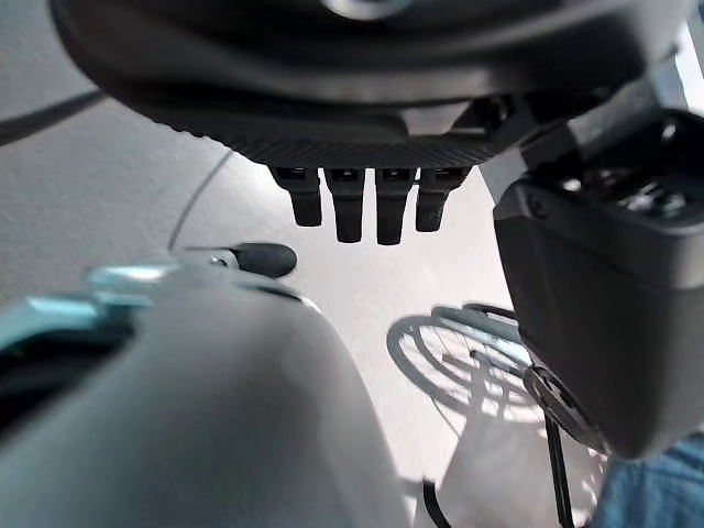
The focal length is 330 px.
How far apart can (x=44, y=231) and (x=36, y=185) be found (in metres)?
0.073

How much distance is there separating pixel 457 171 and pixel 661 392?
8.0 cm

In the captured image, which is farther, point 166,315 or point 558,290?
point 166,315

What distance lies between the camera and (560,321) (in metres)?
0.072

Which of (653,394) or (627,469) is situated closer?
(653,394)

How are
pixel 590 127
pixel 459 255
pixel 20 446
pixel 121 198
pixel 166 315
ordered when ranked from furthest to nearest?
pixel 459 255
pixel 121 198
pixel 166 315
pixel 20 446
pixel 590 127

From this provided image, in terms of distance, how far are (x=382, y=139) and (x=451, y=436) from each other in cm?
79.1

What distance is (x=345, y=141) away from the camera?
0.212 feet

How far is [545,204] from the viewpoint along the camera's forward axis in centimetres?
6.3

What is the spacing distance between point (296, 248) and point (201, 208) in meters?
0.168

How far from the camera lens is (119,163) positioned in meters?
0.554

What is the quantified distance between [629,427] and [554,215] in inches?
1.85

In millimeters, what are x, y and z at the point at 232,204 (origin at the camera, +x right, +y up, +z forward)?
(-232, 123, 570)

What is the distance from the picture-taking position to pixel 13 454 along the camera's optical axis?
0.403 feet

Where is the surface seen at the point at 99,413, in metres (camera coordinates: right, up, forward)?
(-0.116, -0.059, 0.143)

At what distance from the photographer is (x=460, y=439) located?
28.96 inches

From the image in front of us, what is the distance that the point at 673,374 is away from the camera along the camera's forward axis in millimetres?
63

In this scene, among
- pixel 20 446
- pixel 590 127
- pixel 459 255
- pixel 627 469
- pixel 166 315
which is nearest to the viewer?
pixel 590 127

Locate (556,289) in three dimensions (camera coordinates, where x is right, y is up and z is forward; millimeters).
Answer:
(38, -3, 68)

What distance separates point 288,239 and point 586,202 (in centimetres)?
55.7

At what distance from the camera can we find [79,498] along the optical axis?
119 mm

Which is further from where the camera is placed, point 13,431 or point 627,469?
point 627,469

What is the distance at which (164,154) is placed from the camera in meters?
0.574
